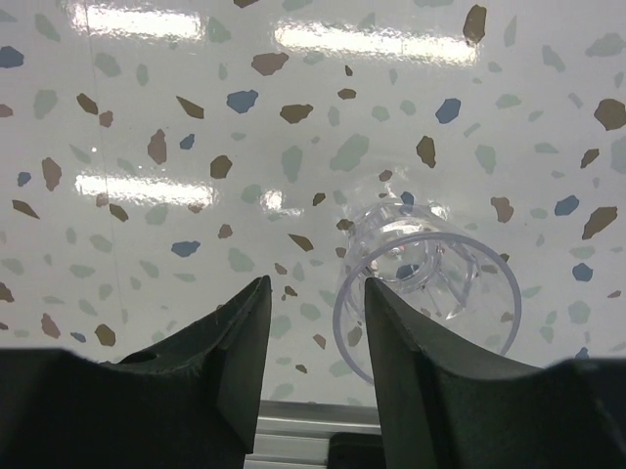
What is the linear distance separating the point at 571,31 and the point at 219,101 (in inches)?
7.93

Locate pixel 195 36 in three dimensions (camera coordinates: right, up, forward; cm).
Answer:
(-7.0, 11.4, 21.3)

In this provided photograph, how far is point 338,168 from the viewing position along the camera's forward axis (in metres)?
0.24

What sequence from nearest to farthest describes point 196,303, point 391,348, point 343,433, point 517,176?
point 391,348 → point 517,176 → point 196,303 → point 343,433

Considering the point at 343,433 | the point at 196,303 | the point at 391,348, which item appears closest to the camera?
the point at 391,348

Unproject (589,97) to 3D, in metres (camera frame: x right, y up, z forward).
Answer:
(0.156, 0.083, 0.221)

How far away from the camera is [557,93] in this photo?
0.725ft

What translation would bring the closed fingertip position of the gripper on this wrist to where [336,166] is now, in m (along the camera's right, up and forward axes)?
(0.011, 0.063, 0.088)

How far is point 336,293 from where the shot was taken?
10.49 inches

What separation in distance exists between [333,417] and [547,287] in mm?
186

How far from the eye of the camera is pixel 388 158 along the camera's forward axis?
9.25 inches

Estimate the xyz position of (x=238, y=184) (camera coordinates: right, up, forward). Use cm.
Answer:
(-5.2, 3.5, 24.1)

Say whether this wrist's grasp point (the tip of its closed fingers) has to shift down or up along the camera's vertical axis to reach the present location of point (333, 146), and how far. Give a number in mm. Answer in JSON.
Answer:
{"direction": "up", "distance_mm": 75}

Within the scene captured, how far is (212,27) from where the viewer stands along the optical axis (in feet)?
0.69

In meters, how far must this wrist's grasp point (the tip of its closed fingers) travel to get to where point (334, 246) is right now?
0.11

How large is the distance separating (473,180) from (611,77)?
0.305 ft

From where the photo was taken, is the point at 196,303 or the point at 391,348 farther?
the point at 196,303

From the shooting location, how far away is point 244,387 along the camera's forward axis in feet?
0.32

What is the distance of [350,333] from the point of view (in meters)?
0.28

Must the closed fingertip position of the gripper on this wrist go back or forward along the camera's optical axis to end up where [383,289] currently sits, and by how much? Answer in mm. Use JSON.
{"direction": "back", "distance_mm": 22}

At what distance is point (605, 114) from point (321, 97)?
169mm

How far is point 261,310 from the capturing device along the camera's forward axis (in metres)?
0.13

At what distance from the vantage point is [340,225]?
0.819ft

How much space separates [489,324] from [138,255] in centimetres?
24.6

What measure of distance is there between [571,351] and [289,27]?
0.29 m

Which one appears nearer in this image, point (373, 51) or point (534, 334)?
point (373, 51)
